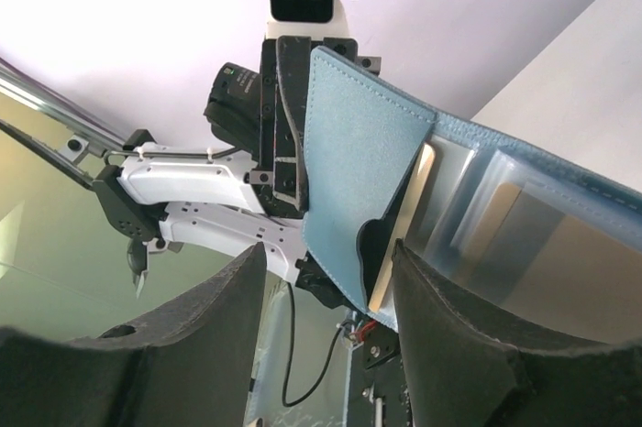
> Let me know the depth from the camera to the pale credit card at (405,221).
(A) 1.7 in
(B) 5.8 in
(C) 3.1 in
(B) 5.8 in
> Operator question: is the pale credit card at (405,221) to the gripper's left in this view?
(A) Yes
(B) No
(B) No
